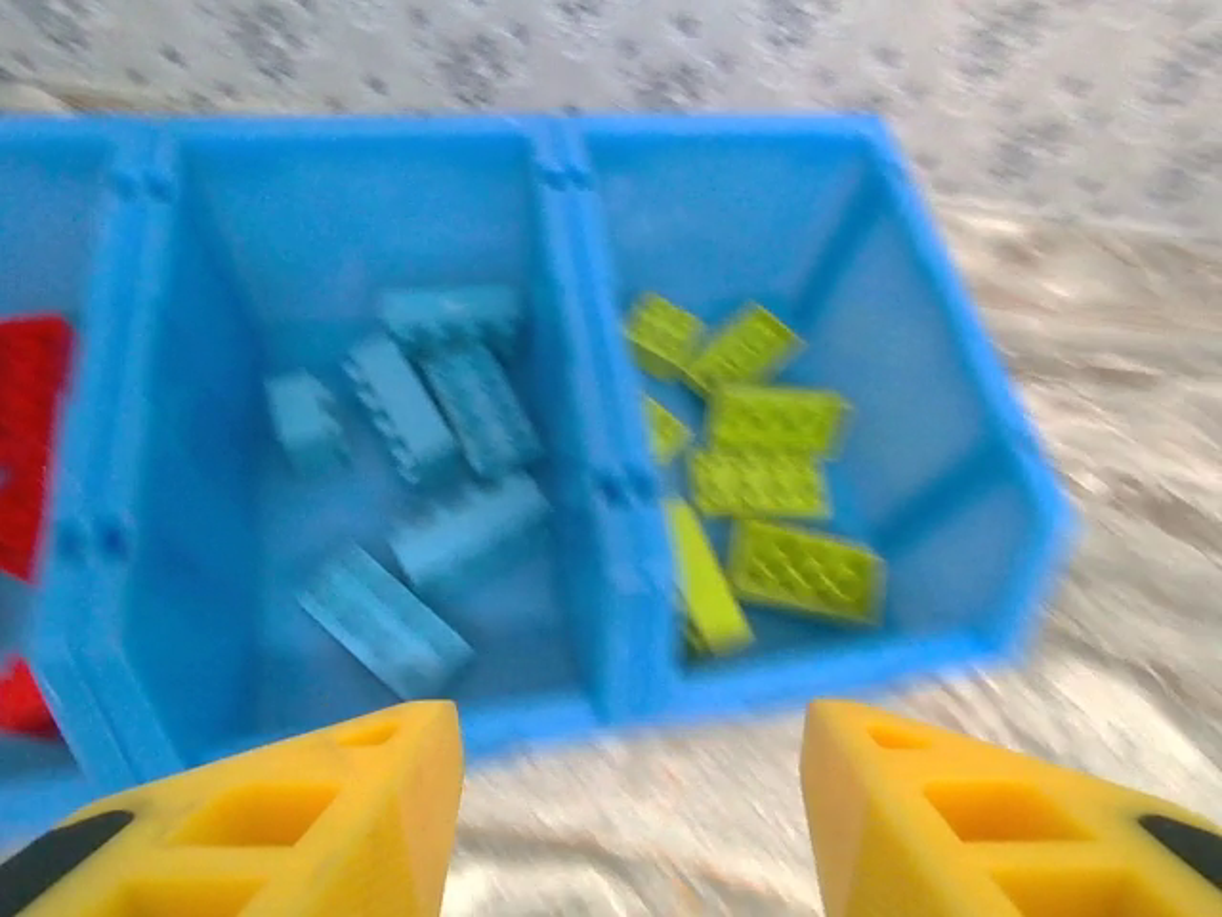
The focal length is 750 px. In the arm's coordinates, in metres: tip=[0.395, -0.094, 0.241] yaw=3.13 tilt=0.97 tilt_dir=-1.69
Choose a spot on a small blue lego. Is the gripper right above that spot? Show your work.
Small blue lego: pixel (392, 392)
Spot straight below the gripper: (542, 836)
Gap right in the picture ≈ -0.076 m
Gap up in the picture ≈ 0.172 m
Picture right, in the arm's axes = (cos(yaw), sin(yaw)) = (cos(3.13), sin(3.13)) = (-1.000, 0.012)
Picture up, in the arm's axes = (-sin(yaw), cos(yaw)) = (-0.012, -1.000)
Move = gap right × picture right + gap up × picture up = -0.076 × (-1.000, 0.012) + 0.172 × (-0.012, -1.000) = (0.074, -0.173) m
Target = tip + move = (0.395, -0.094) + (0.074, -0.173) = (0.469, -0.267) m
Length of the move = √(0.074² + (-0.173)²) = 0.188 m
Lined up (within 0.02 m)? 0.188 ≥ 0.02, so no
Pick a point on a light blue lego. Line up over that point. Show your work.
Light blue lego: pixel (367, 610)
Spot straight below the gripper: (542, 836)
Gap right in the picture ≈ -0.074 m
Gap up in the picture ≈ 0.078 m
Picture right, in the arm's axes = (cos(yaw), sin(yaw)) = (cos(3.13), sin(3.13)) = (-1.000, 0.012)
Picture up, in the arm's axes = (-sin(yaw), cos(yaw)) = (-0.012, -1.000)
Move = gap right × picture right + gap up × picture up = -0.074 × (-1.000, 0.012) + 0.078 × (-0.012, -1.000) = (0.073, -0.079) m
Target = tip + move = (0.395, -0.094) + (0.073, -0.079) = (0.468, -0.173) m
Length of the move = √(0.073² + (-0.079)²) = 0.108 m
Lined up before the move (within 0.02 m)? 0.108 ≥ 0.02, so no
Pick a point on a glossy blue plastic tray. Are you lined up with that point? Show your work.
Glossy blue plastic tray: pixel (252, 237)
Spot straight below the gripper: (542, 836)
Gap right in the picture ≈ -0.140 m
Gap up in the picture ≈ 0.224 m
Picture right, in the arm's axes = (cos(yaw), sin(yaw)) = (cos(3.13), sin(3.13)) = (-1.000, 0.012)
Picture up, in the arm's axes = (-sin(yaw), cos(yaw)) = (-0.012, -1.000)
Move = gap right × picture right + gap up × picture up = -0.140 × (-1.000, 0.012) + 0.224 × (-0.012, -1.000) = (0.137, -0.226) m
Target = tip + move = (0.395, -0.094) + (0.137, -0.226) = (0.532, -0.320) m
Length of the move = √(0.137² + (-0.226)²) = 0.264 m
Lined up (within 0.02 m)? 0.264 ≥ 0.02, so no
